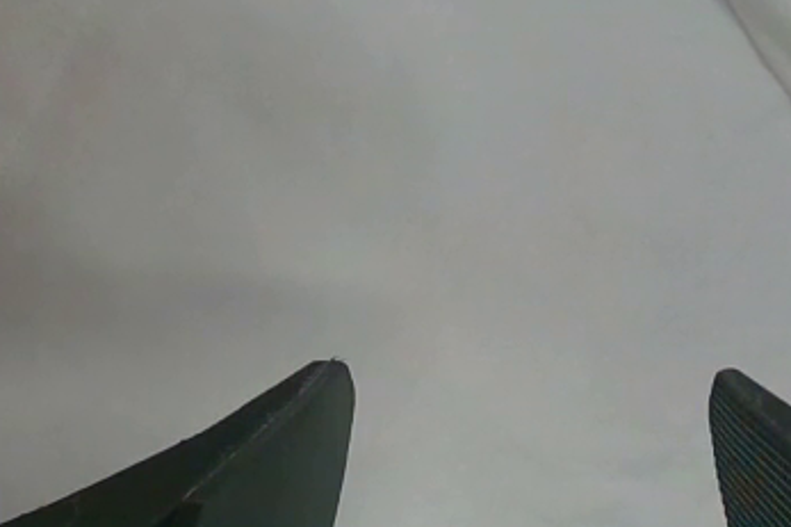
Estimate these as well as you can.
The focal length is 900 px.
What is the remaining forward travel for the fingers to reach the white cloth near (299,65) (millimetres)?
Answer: 89
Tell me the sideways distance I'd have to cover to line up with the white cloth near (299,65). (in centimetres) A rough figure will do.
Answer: left by 5
